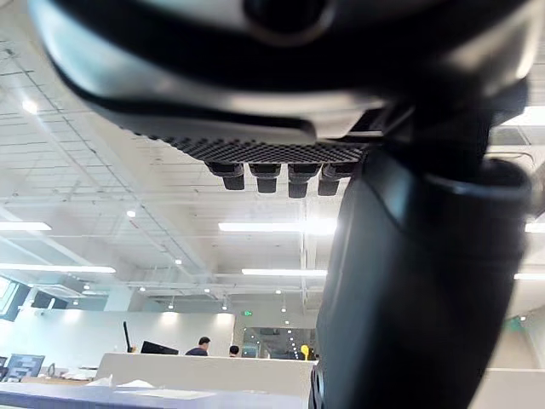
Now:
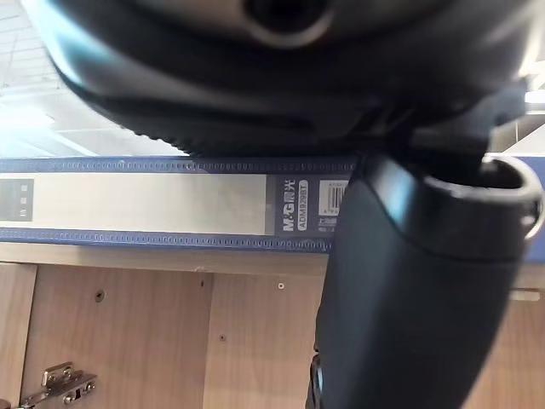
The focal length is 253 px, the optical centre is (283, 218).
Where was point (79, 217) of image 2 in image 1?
out of view
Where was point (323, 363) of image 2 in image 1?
on the gripper
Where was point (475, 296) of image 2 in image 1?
on the gripper
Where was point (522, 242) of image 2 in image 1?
on the gripper
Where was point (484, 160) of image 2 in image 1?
on the gripper
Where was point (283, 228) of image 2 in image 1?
out of view
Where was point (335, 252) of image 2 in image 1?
on the gripper
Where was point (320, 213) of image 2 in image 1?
out of view
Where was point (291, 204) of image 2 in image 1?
out of view
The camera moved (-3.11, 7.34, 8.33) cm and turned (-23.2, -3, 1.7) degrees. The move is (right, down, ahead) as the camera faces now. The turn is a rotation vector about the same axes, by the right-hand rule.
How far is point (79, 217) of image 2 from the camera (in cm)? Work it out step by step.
Same point in image 1: out of view, so can't triangulate
Depth: about 10.0 cm
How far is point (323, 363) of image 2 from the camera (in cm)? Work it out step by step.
Same point in image 1: it moves with the camera, so can't triangulate
Depth: about 6.6 cm
